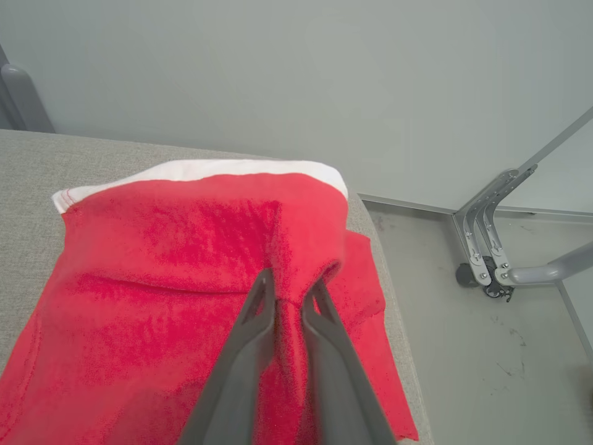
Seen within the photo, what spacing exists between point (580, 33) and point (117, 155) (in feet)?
2.20

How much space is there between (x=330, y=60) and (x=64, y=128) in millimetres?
508

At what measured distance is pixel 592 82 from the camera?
21.34 inches

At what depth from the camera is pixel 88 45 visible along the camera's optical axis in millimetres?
458

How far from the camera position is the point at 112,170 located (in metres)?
0.27

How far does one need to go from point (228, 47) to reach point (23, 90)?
35.4cm

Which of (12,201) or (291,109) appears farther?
(291,109)

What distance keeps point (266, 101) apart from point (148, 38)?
0.21 m

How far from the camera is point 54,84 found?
49.9cm

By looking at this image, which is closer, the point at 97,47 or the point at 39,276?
the point at 39,276

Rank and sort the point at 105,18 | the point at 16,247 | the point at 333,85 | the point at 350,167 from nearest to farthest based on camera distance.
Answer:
1. the point at 16,247
2. the point at 105,18
3. the point at 333,85
4. the point at 350,167

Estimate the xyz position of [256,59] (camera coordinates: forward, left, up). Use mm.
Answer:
(508, 67, 262)

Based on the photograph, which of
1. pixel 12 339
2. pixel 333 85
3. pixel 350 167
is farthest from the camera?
pixel 350 167

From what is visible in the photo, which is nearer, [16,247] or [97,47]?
[16,247]

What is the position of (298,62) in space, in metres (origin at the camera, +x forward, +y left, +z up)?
(0.520, 0.000, 0.261)

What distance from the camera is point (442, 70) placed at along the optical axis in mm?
536

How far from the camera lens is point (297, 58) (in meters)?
0.51

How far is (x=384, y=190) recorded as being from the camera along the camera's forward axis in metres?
0.77

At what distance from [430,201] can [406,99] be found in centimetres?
31.8

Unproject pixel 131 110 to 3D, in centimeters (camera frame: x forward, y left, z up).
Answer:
(55.7, 30.5, 20.5)

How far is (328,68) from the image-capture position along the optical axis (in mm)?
531

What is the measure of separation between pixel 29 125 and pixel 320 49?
530 millimetres

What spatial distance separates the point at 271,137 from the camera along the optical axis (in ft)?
2.09
